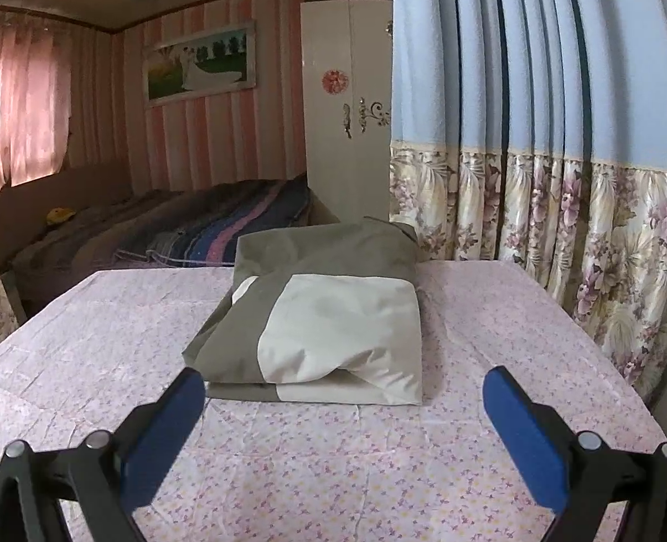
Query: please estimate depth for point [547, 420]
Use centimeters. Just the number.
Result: 7.1
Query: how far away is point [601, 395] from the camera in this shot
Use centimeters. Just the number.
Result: 27.6
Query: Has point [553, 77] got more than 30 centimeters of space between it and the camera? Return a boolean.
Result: True
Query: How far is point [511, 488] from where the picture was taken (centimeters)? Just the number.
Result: 21.2
